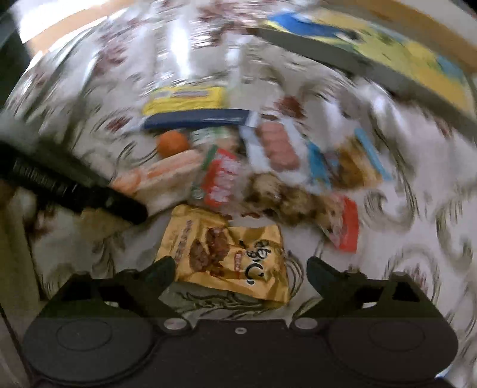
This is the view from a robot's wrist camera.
Q1. 8 cm of clearance, enough for the gold snack packet seen at (212, 253)? Write 1 for yes and 0 for no.
A1. 1

